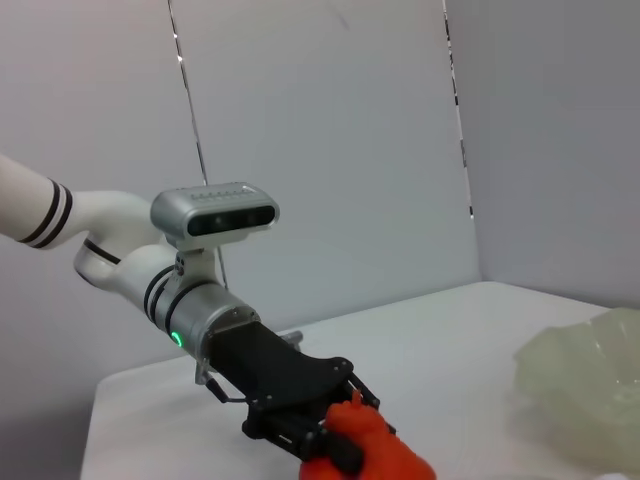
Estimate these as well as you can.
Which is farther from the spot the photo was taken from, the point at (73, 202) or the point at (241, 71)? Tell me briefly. The point at (241, 71), I'd say.
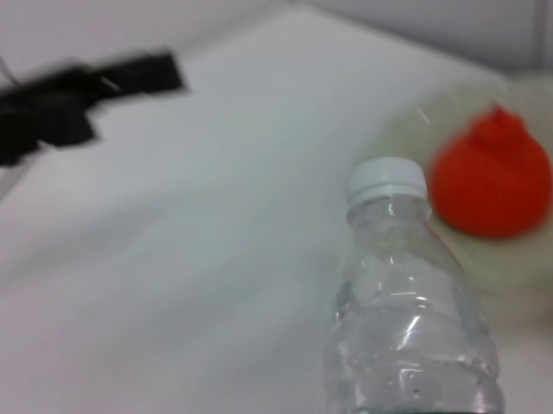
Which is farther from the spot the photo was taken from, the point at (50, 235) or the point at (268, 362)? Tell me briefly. The point at (50, 235), I'd say.
